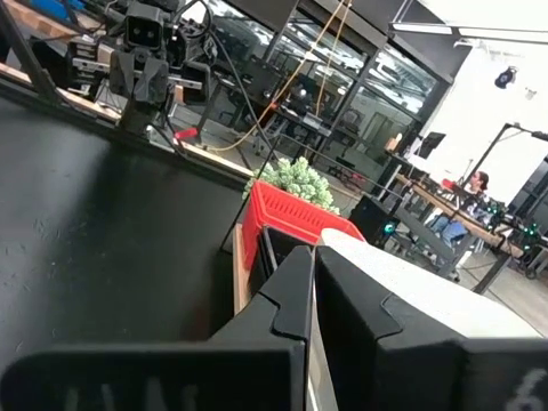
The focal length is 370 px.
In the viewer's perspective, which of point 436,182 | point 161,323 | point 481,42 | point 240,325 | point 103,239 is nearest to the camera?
point 240,325

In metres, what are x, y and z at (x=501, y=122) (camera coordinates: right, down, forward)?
(2.613, -0.949, 4.148)

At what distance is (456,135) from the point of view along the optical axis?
14.238ft

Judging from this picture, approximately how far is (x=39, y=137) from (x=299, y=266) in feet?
1.92

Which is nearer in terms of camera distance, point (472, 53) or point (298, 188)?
point (298, 188)

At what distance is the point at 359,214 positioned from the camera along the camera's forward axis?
3.82 metres

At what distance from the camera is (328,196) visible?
1.809 feet

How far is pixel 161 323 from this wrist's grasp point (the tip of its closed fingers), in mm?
273

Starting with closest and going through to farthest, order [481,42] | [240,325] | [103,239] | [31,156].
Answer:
[240,325], [103,239], [31,156], [481,42]

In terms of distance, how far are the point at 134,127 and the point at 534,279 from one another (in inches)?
204.53

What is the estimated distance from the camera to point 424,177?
360.9 cm

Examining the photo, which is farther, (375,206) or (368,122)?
(368,122)

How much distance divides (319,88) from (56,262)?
4.06 meters

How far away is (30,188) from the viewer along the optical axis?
0.42m

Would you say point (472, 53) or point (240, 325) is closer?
point (240, 325)

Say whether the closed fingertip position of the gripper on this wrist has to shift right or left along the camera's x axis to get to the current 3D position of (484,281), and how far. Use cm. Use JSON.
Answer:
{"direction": "right", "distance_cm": 184.5}

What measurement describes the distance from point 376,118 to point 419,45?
37.82 inches

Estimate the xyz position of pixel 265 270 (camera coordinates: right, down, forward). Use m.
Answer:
(-0.007, 0.055, 0.317)

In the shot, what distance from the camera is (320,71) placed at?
4068mm

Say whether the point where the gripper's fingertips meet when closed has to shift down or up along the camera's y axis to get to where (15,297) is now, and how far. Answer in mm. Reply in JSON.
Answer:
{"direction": "down", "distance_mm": 52}

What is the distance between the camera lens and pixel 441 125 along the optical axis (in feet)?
14.48

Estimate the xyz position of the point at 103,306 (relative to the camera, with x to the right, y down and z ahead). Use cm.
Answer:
(-14.7, 8.7, 32.4)

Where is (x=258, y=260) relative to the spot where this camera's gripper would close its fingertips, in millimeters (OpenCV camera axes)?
(-28, 34, 242)

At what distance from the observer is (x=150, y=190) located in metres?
0.58

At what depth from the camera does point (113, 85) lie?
50.9 cm

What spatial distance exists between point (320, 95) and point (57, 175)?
391.4 cm

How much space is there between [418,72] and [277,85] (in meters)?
1.63
